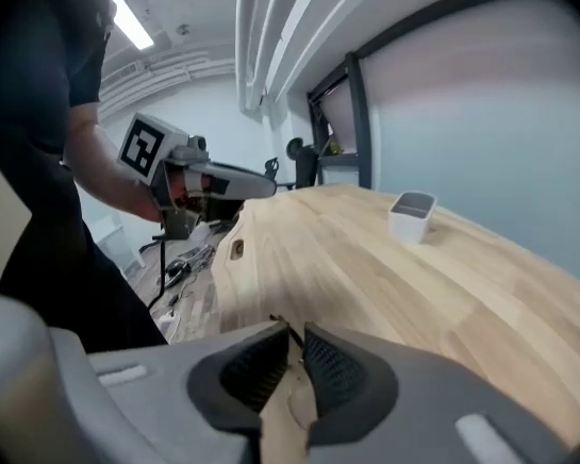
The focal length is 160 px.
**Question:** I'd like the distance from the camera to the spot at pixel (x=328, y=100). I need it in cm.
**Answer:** 151 centimeters

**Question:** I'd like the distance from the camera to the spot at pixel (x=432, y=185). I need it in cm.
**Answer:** 77 centimeters

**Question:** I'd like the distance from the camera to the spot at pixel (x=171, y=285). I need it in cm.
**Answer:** 158 centimeters

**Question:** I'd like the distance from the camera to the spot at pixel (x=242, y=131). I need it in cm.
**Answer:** 250 centimeters

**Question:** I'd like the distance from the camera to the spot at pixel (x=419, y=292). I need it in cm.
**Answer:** 20 centimeters

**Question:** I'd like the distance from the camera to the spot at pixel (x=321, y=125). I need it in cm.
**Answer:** 185 centimeters

